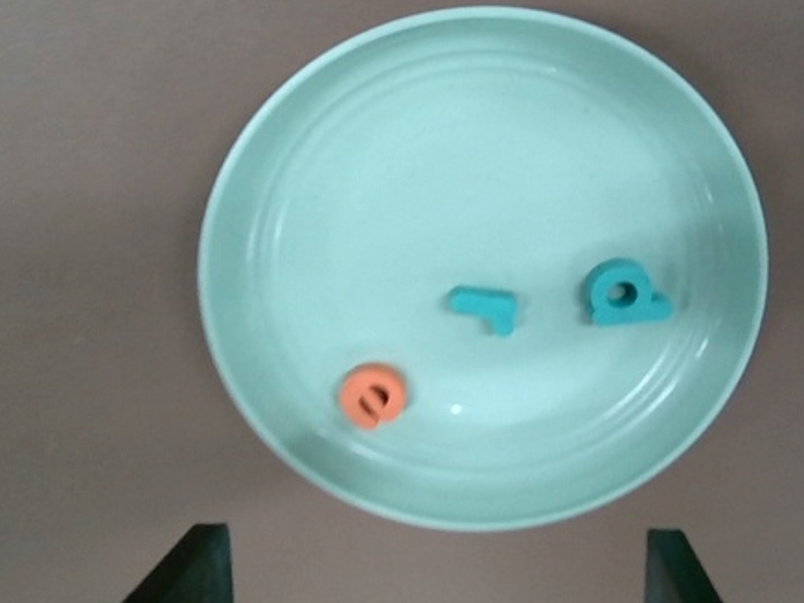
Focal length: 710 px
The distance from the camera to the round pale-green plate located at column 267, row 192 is 24.5 cm.
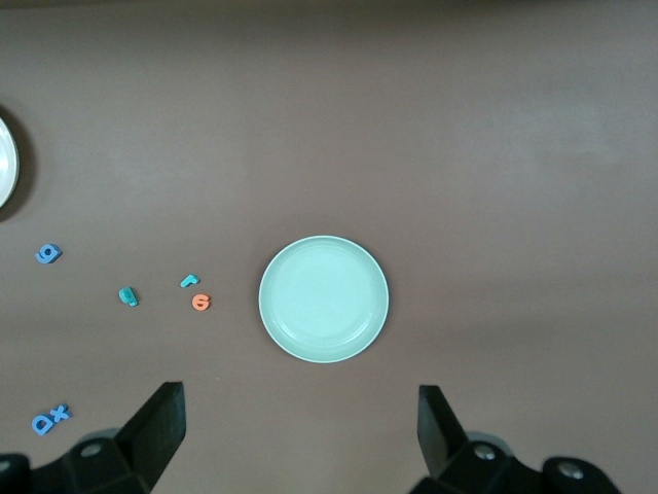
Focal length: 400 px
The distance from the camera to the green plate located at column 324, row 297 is 62.9 cm.
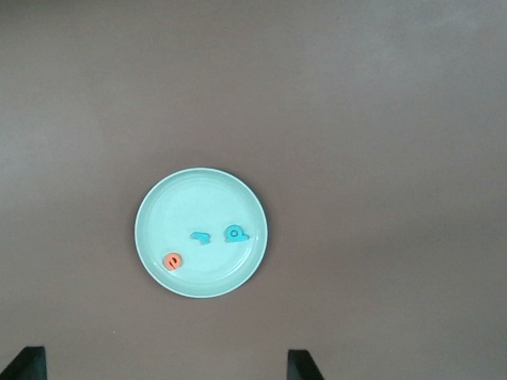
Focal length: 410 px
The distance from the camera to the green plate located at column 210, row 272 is 64.9 cm.
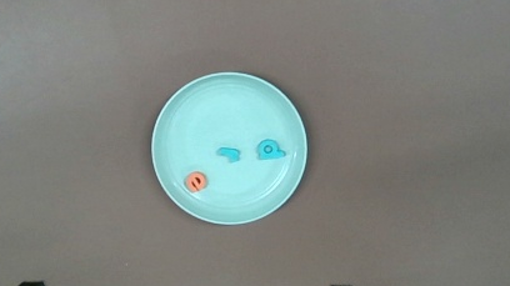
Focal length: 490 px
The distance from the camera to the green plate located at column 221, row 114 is 63.3 cm.
